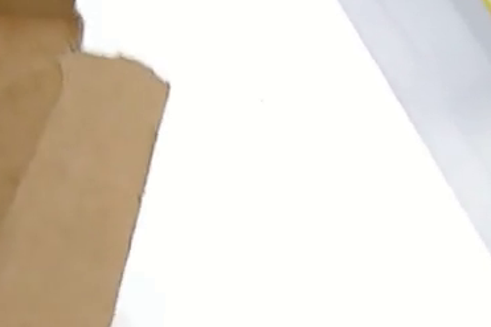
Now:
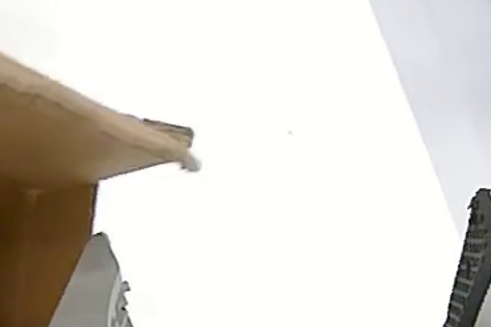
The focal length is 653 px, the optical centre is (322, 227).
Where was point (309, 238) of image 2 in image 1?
[299, 205]
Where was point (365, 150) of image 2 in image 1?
[344, 118]
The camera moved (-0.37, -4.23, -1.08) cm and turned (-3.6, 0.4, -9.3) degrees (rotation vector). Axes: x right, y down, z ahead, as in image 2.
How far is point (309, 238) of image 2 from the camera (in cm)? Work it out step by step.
In image 1: (299, 205)
Lens distortion: small
Without the rotation = (299, 205) rotated by (3.6, -0.4, 9.3) degrees = (302, 160)
Parallax in y = 160 - 238 = -78 px
Pixels from centre = 160 - 227 = -67 px
Depth = (focal length * move down - pixels from centre * move ahead) / parallax = (653 * (-4.23) - (-67) * (-1.08)) / (-78) = (-2762.19 - 72.36) / (-78) = -2834.55 / (-78) = 36.3 cm
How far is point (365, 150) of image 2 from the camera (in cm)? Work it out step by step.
In image 1: (344, 118)
Lens distortion: small
Without the rotation = (344, 118) rotated by (3.6, -0.4, 9.3) degrees = (361, 80)
Parallax in y = 80 - 150 = -70 px
Pixels from centre = 80 - 227 = -147 px
Depth = (focal length * move down - pixels from centre * move ahead) / parallax = (653 * (-4.23) - (-147) * (-1.08)) / (-70) = (-2762.19 - 158.76) / (-70) = -2920.95 / (-70) = 41.7 cm
